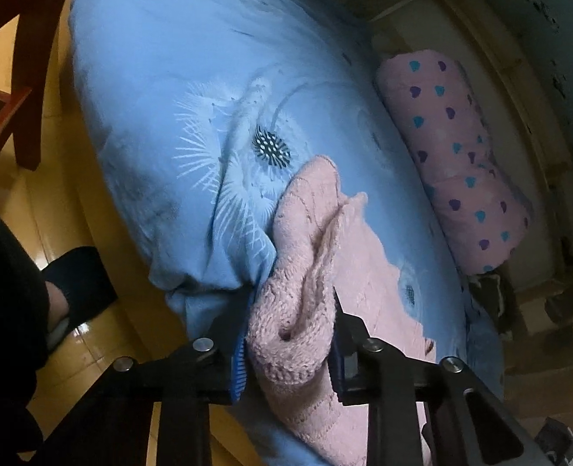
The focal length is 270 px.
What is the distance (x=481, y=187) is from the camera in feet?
2.38

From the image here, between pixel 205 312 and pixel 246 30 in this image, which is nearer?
pixel 205 312

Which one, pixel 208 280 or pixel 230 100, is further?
pixel 230 100

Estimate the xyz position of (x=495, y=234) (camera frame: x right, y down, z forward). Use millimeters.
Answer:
(721, 12, 725)

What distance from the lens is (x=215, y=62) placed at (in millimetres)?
186

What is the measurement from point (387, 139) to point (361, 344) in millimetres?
632

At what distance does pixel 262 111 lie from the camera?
202mm

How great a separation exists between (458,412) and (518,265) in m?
1.75

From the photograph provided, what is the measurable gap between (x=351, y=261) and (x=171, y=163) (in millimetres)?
152

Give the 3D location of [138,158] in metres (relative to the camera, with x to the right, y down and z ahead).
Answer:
(-0.070, -0.035, 0.111)

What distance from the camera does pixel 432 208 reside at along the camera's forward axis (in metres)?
0.82

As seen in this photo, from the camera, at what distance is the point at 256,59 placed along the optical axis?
0.26 meters

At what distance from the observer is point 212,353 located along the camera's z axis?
0.249 feet

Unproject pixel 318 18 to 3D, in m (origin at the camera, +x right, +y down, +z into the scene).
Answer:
(0.100, -0.676, 0.652)

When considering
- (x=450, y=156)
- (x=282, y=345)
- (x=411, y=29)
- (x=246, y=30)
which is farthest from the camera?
(x=411, y=29)

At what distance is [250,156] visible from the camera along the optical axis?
6.36 inches

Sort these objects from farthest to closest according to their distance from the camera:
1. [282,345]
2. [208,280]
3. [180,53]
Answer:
[180,53] > [208,280] > [282,345]

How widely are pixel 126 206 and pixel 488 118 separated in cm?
155.6

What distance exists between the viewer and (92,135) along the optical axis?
11.5cm

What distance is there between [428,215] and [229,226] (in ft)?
2.40

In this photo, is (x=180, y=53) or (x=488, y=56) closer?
(x=180, y=53)

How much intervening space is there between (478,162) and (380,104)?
401 millimetres

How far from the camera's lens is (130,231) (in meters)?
0.12
